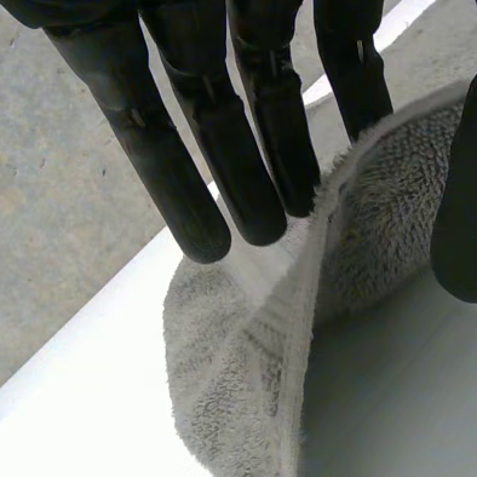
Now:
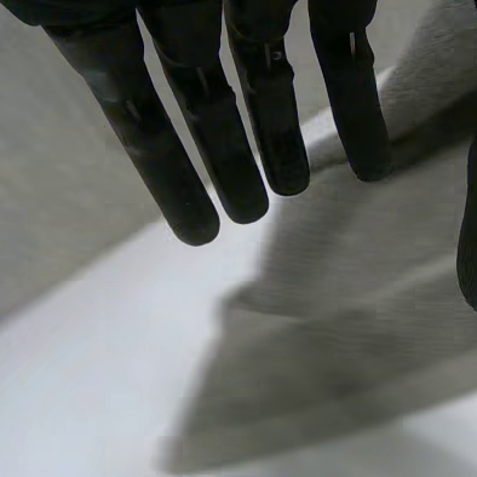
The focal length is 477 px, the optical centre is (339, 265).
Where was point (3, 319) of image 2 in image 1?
[160, 222]
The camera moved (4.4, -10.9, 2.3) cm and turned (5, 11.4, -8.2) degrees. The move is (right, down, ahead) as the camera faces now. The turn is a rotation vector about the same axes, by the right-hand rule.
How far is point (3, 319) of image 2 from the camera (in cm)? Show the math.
Same point in image 1: (160, 222)
Lens distortion: small
With the camera's turn undone = (160, 222) rotated by (-5, -11.4, 8.2) degrees = (49, 227)
Parallax in y = 227 - 319 = -92 px
Pixels from centre = 227 - 265 = -38 px
Depth = (focal length · move down - pixels from centre · move ahead) / parallax = (477 · (-10.9) - (-38) · 2.3) / (-92) = (-5199.3 - (-87.4)) / (-92) = -5111.9 / (-92) = 55.6 cm
